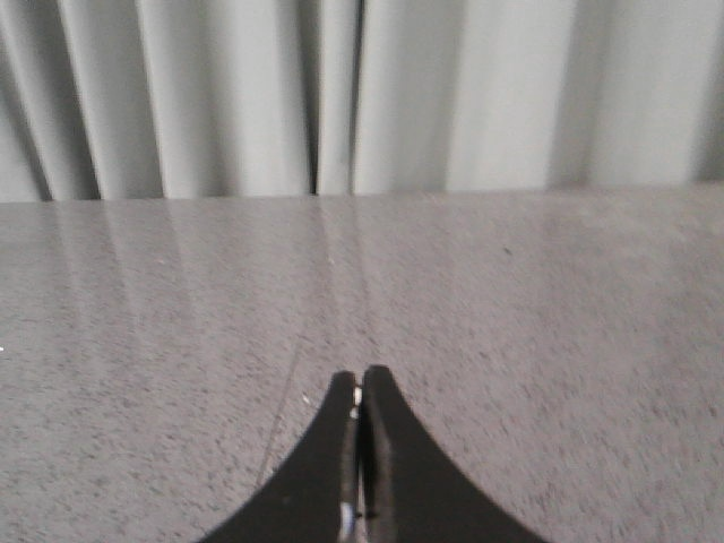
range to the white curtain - 27.2 inches.
